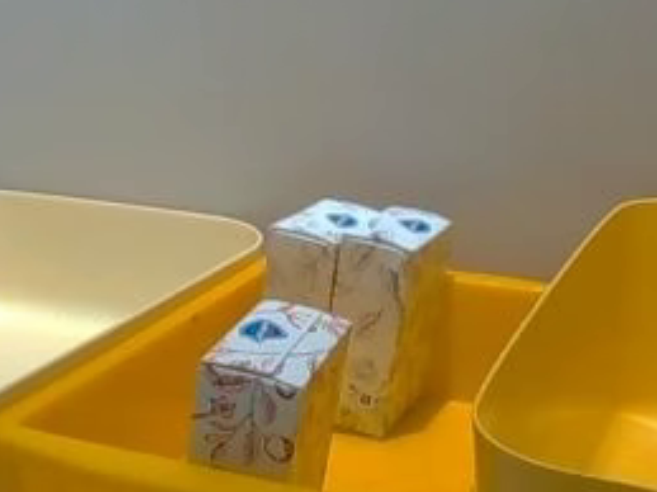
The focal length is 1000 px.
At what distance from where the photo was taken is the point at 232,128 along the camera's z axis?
57.2 cm

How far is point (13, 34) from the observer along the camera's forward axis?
0.617 meters

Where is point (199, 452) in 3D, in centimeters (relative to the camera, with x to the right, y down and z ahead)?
(-4.2, 6.8, 32.3)

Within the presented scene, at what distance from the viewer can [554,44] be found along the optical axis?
0.488 m

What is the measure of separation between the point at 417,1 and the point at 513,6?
0.162 ft

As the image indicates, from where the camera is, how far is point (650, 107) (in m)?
0.476

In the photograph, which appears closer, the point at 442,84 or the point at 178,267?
the point at 442,84

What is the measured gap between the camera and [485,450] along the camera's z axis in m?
0.241

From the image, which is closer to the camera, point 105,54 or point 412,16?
point 412,16

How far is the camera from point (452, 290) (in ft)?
1.665

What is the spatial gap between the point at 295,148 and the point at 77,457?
271mm

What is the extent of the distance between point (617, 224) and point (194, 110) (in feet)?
0.822

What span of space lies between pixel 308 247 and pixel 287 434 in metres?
0.162

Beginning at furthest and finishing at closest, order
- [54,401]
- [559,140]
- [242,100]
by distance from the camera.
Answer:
[242,100] > [559,140] > [54,401]

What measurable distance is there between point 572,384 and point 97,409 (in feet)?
0.624

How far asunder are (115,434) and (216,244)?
0.643 feet

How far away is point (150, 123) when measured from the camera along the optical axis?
0.593 meters

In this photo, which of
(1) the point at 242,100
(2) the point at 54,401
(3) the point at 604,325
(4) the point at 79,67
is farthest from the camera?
(4) the point at 79,67

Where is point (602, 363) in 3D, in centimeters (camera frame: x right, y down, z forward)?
(13.0, 5.6, 46.3)

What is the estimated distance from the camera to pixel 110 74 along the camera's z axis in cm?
59.7

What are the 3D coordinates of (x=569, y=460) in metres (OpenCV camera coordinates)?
(0.101, 0.090, 0.408)

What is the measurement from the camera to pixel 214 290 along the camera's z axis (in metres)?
0.485

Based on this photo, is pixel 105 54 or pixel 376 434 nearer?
pixel 376 434
